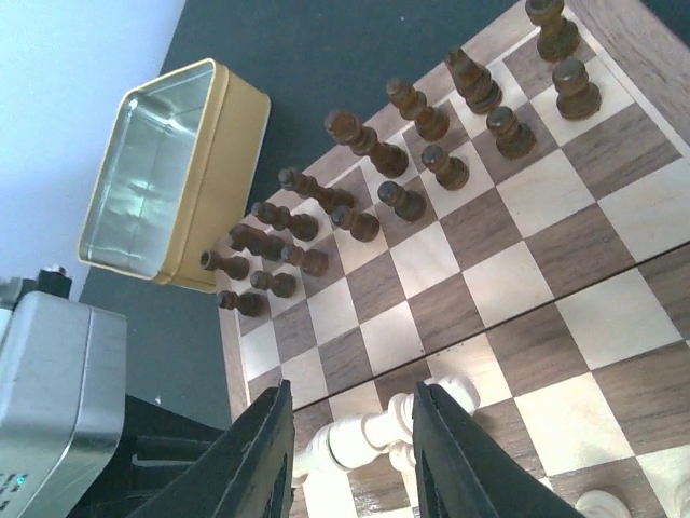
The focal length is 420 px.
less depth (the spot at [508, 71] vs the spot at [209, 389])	The spot at [508, 71]
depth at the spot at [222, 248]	31.9 cm
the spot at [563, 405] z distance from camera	15.7 cm
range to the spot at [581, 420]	15.2 cm
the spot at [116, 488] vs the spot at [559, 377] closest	The spot at [116, 488]
